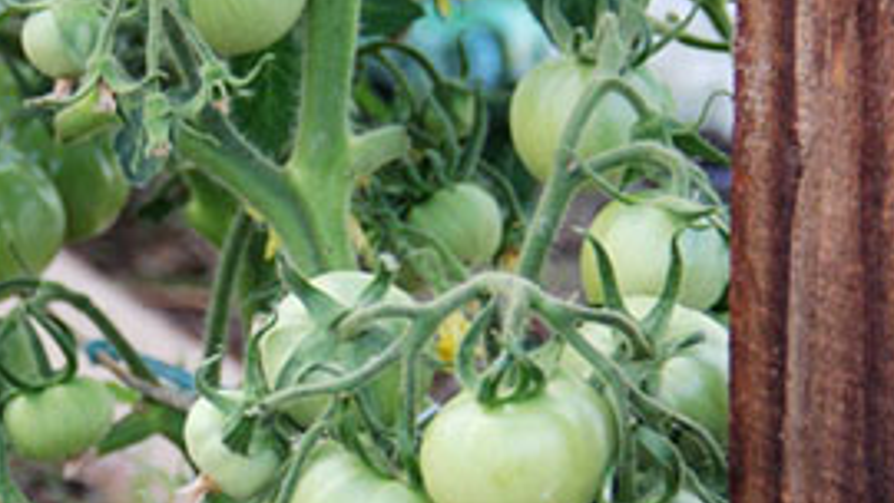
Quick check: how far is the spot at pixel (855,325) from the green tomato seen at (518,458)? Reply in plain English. Measured point to point, the spot at pixel (855,325) and the green tomato seen at (518,458) are 11.3 cm apart.
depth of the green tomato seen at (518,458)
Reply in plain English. The camera is separated from the green tomato seen at (518,458) by 105.0 cm.
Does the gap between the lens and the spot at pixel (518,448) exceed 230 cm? no
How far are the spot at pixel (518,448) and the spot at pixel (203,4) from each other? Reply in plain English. The 3D distance between the spot at pixel (518,448) and the spot at pixel (203,4) comes to 22.4 cm.
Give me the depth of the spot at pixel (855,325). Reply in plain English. The distance between the lens and the spot at pixel (855,325) is 106.3 cm.
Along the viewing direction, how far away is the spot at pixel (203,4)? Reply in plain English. The spot at pixel (203,4) sits 118.7 cm from the camera.
